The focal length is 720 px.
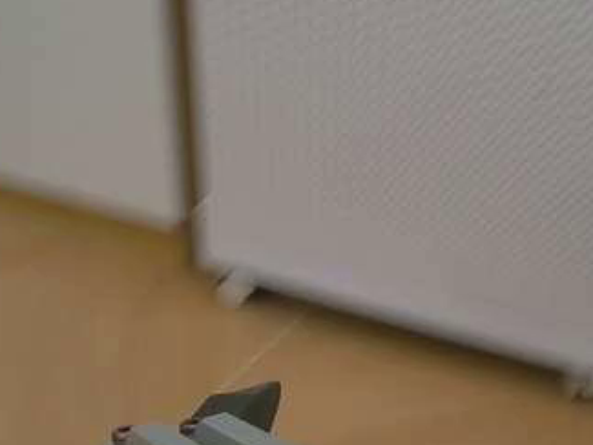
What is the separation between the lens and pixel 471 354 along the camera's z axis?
87.2cm

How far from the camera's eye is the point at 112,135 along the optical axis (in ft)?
3.236

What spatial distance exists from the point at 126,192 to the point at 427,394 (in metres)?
0.489

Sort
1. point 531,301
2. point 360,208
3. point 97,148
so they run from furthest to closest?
point 97,148 → point 360,208 → point 531,301

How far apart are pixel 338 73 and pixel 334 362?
13.76 inches

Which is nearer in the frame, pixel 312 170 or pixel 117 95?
pixel 312 170

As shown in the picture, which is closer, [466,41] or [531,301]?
[466,41]

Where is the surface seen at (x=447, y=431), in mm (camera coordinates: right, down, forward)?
(163, 227, 757)

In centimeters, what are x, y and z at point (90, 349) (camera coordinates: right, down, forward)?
(-24.7, 15.5, 92.0)

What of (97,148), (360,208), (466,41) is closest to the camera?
(466,41)

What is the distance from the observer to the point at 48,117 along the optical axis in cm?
103.4

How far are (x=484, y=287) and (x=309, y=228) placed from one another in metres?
0.217

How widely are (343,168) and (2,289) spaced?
21.19 inches

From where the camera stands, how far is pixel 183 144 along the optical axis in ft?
3.050

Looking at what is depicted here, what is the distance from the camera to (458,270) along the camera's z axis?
0.760m

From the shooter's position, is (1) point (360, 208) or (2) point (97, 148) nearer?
(1) point (360, 208)

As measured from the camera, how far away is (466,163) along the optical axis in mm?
710

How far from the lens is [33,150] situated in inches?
42.35

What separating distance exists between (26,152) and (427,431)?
69.0 cm

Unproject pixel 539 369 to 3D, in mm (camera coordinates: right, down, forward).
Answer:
(295, 180, 840)

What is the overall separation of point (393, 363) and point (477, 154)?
30.1 centimetres

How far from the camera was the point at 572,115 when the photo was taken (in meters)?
0.637

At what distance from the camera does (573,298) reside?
701 millimetres
